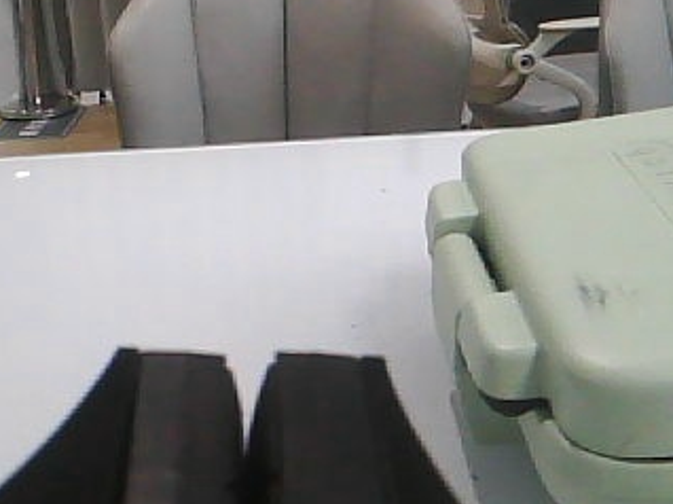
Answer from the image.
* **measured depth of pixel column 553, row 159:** 53 cm
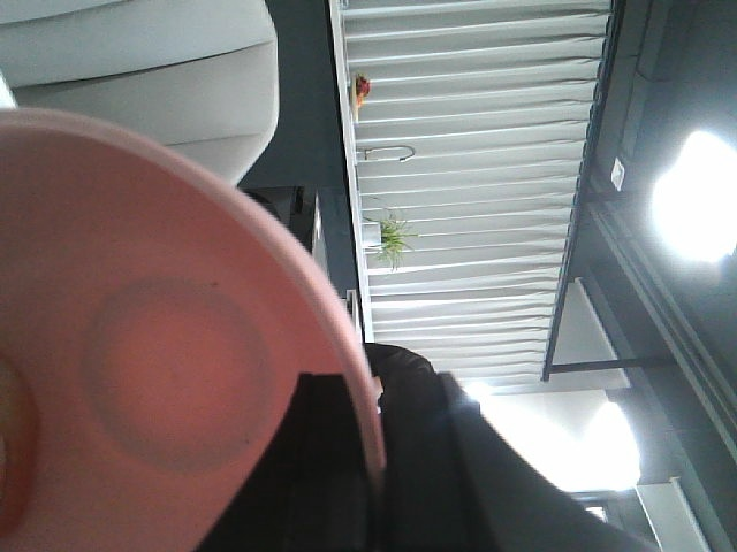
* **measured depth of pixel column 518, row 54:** 330 cm
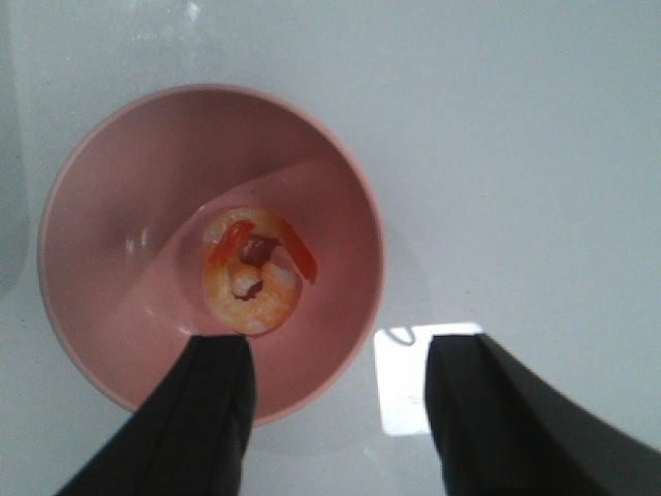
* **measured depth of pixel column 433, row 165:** 26 cm
